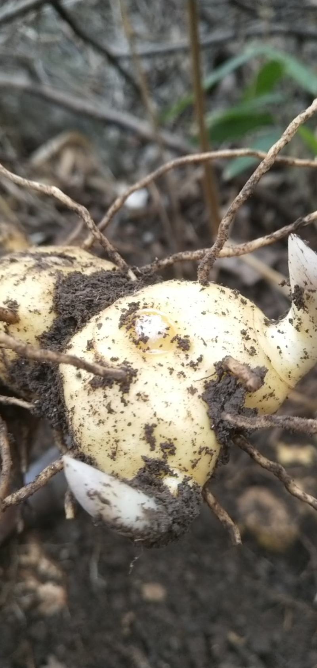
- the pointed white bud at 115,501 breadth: 0.9 cm
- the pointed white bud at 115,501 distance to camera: 16.6 cm
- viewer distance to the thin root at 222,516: 18.4 cm
